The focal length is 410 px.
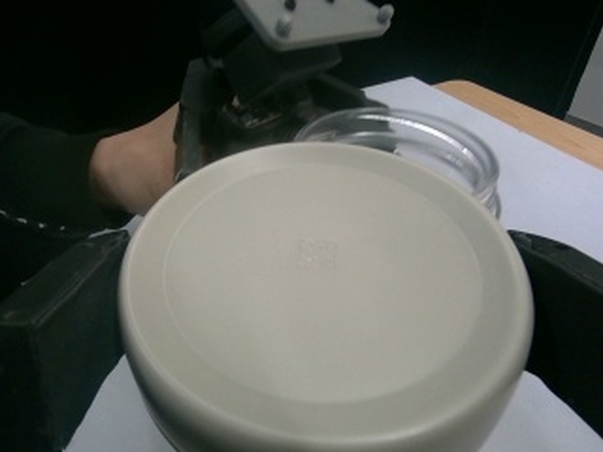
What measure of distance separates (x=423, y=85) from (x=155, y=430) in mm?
549

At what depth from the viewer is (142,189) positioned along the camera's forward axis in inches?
8.89

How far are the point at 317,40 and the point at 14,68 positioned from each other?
69.2 centimetres

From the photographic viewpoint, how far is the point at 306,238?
0.08m

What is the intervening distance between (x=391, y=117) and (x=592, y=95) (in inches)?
79.71

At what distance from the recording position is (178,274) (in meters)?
0.08

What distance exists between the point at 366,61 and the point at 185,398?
43.05 inches

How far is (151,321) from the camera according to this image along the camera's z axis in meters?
0.07

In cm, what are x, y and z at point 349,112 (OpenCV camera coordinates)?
(2.2, -5.3, 19.1)

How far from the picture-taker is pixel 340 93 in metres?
0.21

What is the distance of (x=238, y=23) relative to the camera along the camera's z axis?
0.16 meters

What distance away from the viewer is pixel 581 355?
7.3 cm

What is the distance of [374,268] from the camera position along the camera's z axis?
78mm

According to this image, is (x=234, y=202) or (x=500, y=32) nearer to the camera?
(x=234, y=202)

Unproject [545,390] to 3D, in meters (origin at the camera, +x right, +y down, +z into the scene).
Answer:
(0.141, 0.096, 0.246)

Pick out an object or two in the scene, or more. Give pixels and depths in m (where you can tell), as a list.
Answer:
- lid [321, 302]: 0.073 m
- jar [419, 142]

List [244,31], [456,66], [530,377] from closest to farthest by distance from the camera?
[244,31] → [530,377] → [456,66]

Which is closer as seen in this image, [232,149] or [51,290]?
[51,290]
